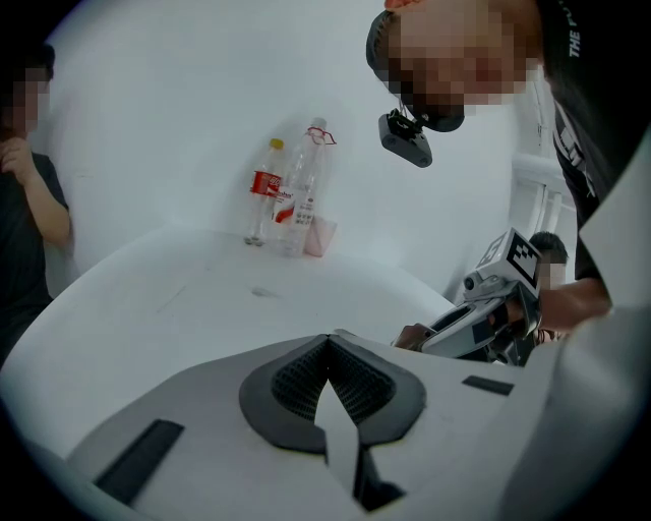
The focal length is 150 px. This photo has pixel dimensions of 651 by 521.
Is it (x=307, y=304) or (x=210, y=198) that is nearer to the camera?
(x=307, y=304)

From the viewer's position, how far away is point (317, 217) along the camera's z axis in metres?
0.396

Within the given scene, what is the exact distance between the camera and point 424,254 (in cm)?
65.6

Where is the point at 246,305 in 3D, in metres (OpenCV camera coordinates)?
(-0.099, 0.057, 0.177)

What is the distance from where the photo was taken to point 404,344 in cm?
14.2

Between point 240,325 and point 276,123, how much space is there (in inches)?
15.80

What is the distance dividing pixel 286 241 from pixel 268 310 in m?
0.187

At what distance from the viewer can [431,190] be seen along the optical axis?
1.667 feet

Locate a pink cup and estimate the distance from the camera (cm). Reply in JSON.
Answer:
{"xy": [321, 235], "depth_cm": 39.6}

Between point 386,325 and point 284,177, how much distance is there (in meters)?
0.352

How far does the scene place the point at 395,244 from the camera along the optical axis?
0.556 meters

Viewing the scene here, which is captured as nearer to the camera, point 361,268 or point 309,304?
point 309,304

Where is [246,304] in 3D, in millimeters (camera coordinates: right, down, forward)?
(-100, 56, 178)

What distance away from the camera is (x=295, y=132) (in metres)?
0.294

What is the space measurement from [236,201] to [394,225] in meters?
0.494

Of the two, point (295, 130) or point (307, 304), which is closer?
point (307, 304)

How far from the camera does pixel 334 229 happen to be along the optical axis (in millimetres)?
411

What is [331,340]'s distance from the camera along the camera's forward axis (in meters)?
0.095
